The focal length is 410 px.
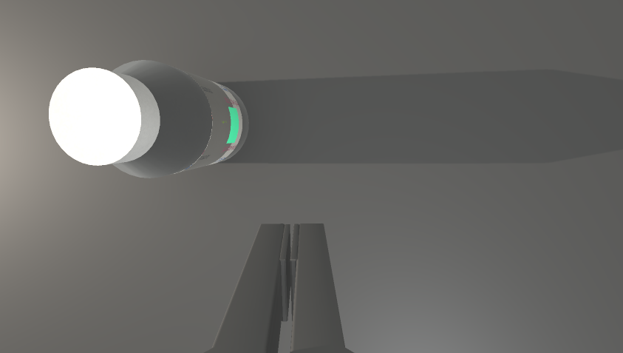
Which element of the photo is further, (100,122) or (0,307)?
(0,307)

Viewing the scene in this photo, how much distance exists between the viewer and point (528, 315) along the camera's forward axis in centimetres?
23.3

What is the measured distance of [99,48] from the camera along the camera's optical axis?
23.6cm

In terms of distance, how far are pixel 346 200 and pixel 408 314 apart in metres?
0.07

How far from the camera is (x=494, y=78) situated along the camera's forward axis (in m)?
0.22

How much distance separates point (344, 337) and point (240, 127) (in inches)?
5.34

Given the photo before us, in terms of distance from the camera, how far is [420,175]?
0.23 m

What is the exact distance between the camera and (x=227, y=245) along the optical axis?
0.797 feet

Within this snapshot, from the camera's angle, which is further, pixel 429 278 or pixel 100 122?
pixel 429 278

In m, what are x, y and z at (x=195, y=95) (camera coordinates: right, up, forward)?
(-0.044, 0.031, 0.157)

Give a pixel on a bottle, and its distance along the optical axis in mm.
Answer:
(146, 119), 130 mm

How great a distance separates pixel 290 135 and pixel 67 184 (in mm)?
138

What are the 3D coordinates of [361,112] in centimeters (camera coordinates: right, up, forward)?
(2.7, 3.6, 22.8)

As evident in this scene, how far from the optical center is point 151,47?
9.21 inches

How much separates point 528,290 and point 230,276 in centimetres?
17.0

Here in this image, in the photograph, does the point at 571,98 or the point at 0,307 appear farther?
the point at 0,307

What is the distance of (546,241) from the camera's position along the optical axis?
0.748 ft

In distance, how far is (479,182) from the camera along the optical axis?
8.95 inches
